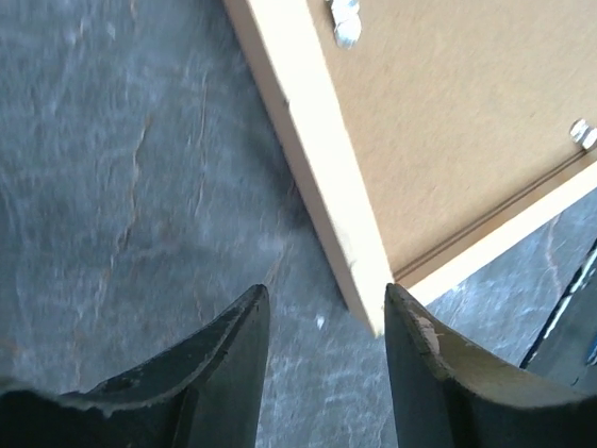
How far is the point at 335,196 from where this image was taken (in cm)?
14.7

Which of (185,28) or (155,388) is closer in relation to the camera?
(155,388)

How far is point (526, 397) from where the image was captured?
0.060m

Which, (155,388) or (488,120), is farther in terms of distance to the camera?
(488,120)

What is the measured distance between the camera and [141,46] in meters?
0.128

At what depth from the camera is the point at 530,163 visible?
195mm

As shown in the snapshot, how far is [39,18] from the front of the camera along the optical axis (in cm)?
11.7

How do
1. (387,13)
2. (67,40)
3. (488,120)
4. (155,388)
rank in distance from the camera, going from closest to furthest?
1. (155,388)
2. (67,40)
3. (387,13)
4. (488,120)

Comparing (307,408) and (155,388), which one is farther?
(307,408)

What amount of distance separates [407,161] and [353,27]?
51 mm

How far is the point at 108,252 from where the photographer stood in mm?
144

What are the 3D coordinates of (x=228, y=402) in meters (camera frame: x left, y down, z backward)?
(0.013, 0.034, -0.087)

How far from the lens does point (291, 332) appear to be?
0.186 metres

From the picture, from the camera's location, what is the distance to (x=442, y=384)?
0.071 m

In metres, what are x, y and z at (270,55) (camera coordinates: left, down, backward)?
(0.007, -0.044, -0.122)

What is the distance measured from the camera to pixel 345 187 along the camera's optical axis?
147 millimetres

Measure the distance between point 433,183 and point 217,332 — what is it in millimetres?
110

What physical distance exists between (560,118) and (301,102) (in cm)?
12.8

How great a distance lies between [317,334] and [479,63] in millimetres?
123

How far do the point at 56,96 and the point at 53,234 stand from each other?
0.039 m

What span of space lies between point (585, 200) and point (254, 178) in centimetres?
19.2

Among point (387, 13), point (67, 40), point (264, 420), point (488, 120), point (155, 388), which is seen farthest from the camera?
point (264, 420)

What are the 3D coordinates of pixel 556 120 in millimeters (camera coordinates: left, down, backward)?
(-111, -45, -192)
